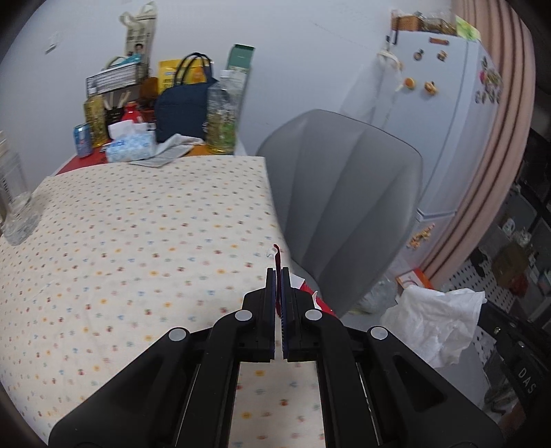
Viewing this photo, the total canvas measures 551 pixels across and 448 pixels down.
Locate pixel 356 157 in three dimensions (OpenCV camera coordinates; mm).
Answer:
(211, -165, 509)

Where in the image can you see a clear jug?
(13, 203)

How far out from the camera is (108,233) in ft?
0.863

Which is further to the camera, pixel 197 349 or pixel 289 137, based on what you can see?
pixel 289 137

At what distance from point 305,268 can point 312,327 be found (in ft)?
2.002

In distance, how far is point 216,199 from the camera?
1.231 feet

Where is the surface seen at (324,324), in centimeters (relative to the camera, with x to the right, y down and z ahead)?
(1.9, 3.9, 7.1)

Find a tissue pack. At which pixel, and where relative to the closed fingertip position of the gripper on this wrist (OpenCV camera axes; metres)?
(128, 146), offset (-0.378, -0.225, 0.298)

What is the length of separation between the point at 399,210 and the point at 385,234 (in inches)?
2.34

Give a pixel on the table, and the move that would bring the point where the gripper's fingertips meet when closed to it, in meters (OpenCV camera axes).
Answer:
(120, 241), offset (-0.234, -0.003, 0.128)

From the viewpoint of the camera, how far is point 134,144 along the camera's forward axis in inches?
17.17

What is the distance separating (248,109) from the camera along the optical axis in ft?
2.865

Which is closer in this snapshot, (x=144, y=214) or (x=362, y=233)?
(x=144, y=214)

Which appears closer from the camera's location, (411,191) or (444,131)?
(411,191)

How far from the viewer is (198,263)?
0.855 feet

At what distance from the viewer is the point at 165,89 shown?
19.11 inches

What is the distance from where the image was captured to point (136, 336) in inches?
6.51

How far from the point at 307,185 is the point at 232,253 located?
0.374m

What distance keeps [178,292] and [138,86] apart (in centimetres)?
85.0

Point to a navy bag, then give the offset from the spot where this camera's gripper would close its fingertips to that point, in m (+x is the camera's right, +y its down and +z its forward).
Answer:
[184,107], offset (-0.264, -0.364, 0.380)

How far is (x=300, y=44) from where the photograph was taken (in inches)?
27.99
